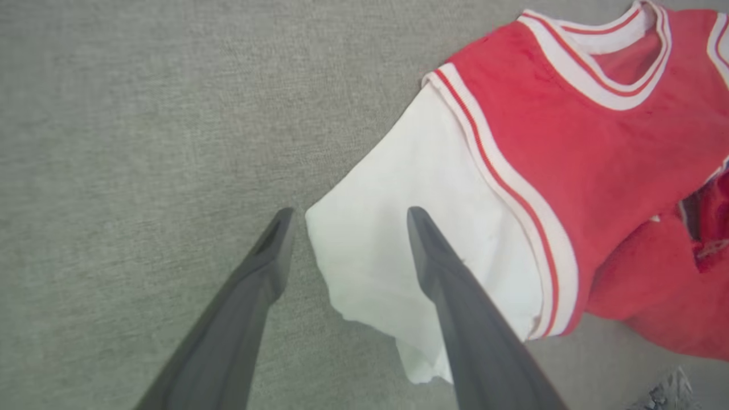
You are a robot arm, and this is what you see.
[INFO] extra camera distance the spot at (316, 212) compared to the spot at (418, 236): 3.9 centimetres.
[INFO] the spot at (383, 138) camera range: 14.1 centimetres.
[INFO] estimated depth of the spot at (330, 74): 14.0 centimetres.
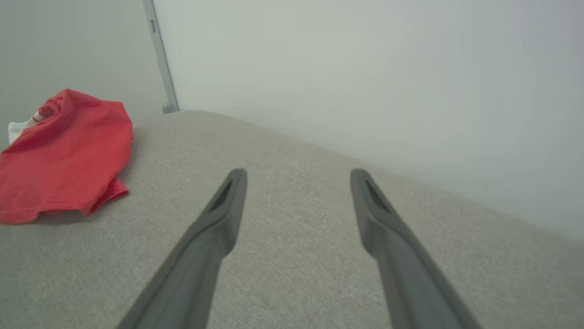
[INFO] extra camera distance the spot at (95, 87) compared to the spot at (327, 277): 53.6 centimetres.
[INFO] the spot at (301, 192) camera range: 33.3 centimetres.
[INFO] estimated depth of the spot at (65, 199): 28.3 centimetres.
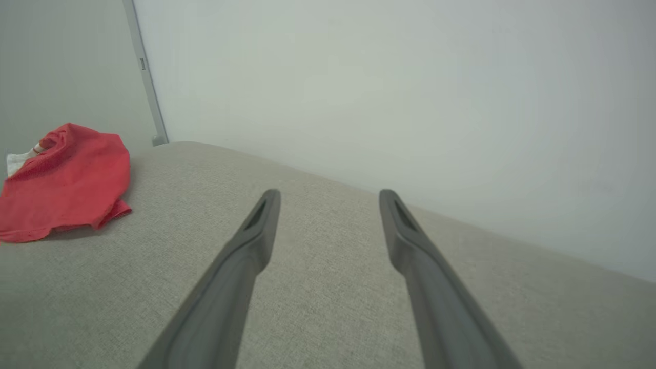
[INFO] the spot at (154, 270) camera range: 27.6 centimetres.
[INFO] estimated depth of the spot at (370, 89): 53.6 centimetres.
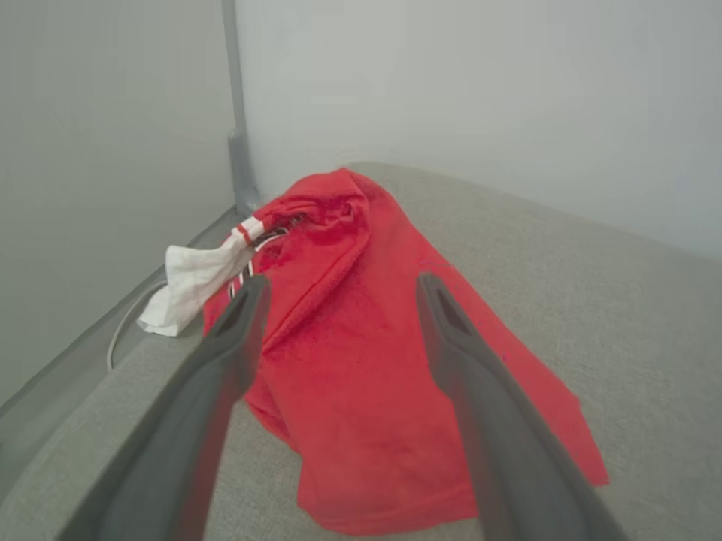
[INFO] the spot at (599, 30) camera range: 42.5 centimetres.
[INFO] estimated depth of the spot at (208, 282): 25.2 centimetres.
